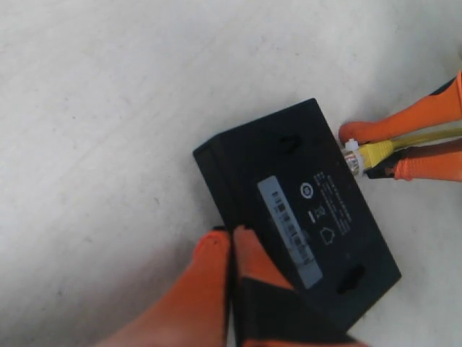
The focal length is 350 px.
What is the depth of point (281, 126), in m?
0.119
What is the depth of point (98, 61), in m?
0.117
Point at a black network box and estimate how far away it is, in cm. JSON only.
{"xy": [278, 176], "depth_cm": 11.3}
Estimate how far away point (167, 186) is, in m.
0.118
